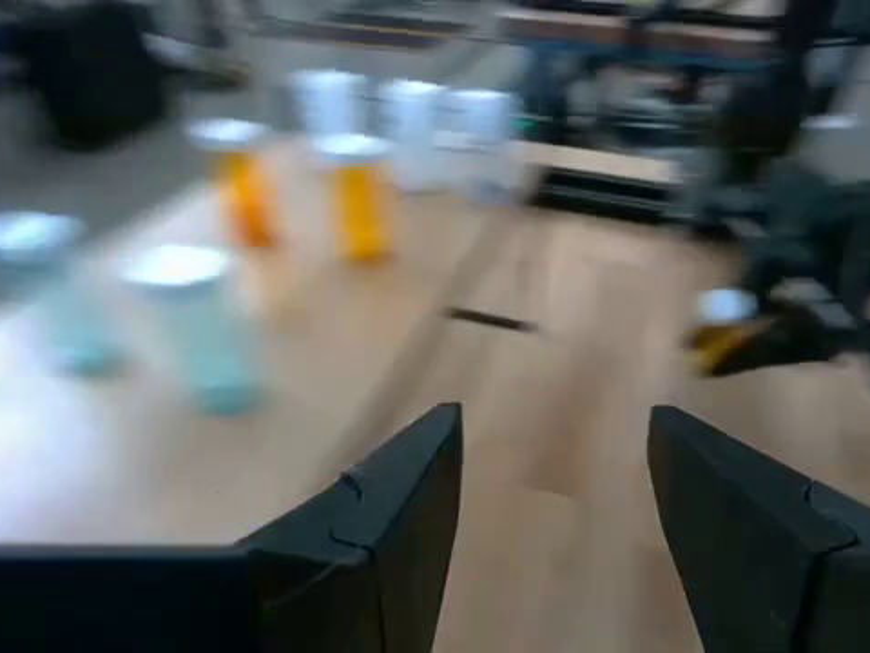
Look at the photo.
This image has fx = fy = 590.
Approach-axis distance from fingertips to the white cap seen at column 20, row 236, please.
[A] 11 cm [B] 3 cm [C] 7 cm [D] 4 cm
A
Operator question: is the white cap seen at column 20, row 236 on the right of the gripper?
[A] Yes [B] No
B
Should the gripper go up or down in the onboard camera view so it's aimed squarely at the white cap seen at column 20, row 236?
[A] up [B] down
A
